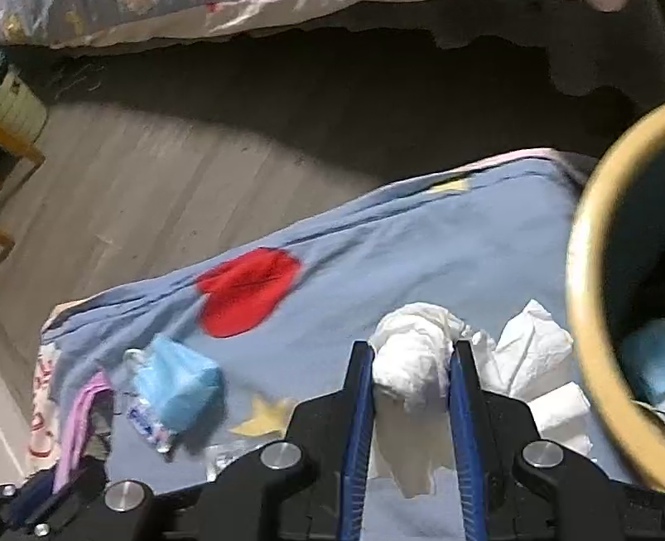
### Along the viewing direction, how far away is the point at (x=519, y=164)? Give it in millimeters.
312

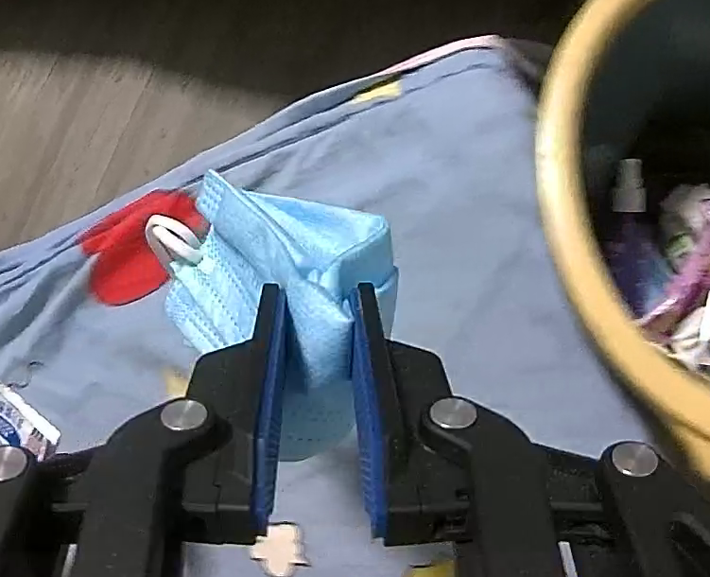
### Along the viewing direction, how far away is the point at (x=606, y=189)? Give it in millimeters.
375

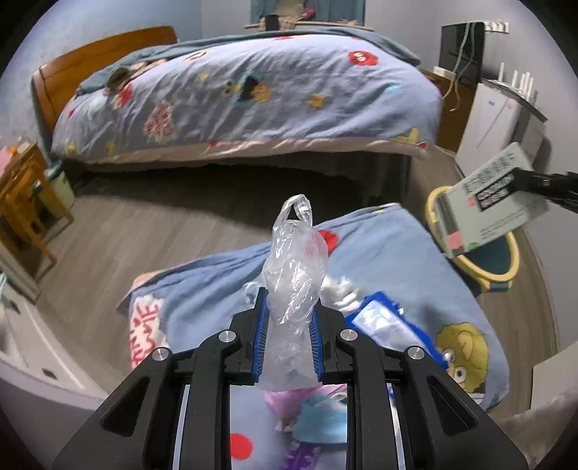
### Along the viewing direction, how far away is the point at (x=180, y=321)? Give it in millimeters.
256

